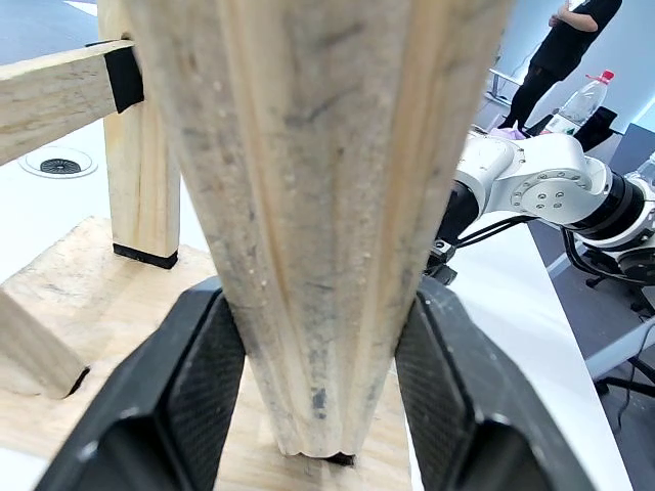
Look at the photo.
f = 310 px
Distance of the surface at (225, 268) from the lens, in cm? 6.4 centimetres.
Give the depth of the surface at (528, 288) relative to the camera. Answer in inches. 16.2 inches.
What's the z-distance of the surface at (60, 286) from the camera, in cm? 17.5 centimetres.
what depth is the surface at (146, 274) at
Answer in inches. 7.9 inches.
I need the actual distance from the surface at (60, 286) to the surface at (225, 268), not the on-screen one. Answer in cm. 17.2 centimetres.
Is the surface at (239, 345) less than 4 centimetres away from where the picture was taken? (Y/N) N.
